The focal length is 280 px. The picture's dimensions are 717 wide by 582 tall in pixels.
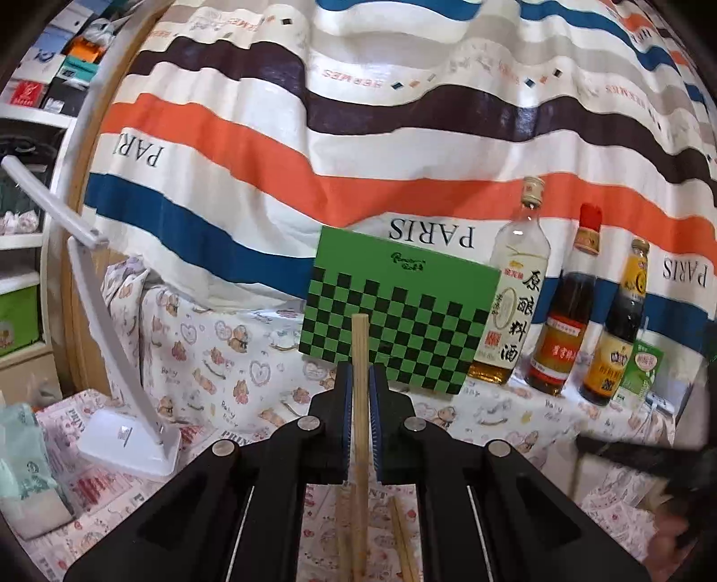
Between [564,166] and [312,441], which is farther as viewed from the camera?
[564,166]

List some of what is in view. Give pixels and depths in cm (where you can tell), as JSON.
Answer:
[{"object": "small green carton", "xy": [639, 372]}, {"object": "white desk lamp", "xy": [130, 439]}, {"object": "pale packet", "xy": [27, 470]}, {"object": "striped cloth", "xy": [314, 134], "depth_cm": 30.9}, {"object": "wooden chopstick", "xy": [360, 354], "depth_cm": 12.1}, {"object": "green checkered box", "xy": [399, 314], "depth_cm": 25.0}]

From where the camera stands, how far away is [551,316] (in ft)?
0.947

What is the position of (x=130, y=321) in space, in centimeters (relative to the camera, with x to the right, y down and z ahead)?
(-35.7, 3.6, 32.4)

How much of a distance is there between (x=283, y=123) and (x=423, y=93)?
0.171m

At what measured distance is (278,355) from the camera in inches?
12.04

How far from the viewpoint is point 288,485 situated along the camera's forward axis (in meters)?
0.054

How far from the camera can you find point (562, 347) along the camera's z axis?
26.9 cm

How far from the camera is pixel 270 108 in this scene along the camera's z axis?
25.5cm

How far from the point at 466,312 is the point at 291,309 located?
9.28 inches

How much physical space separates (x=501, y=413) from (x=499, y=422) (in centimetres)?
1.2

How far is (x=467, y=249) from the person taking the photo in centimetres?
35.6

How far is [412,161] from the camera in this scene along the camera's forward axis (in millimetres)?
285

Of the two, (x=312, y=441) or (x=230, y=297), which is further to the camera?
(x=230, y=297)

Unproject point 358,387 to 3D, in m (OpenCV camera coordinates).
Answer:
(0.001, 0.039, 0.118)

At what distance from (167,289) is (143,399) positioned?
194 millimetres

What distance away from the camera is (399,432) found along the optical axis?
0.078m

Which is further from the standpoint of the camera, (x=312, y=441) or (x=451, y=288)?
(x=451, y=288)
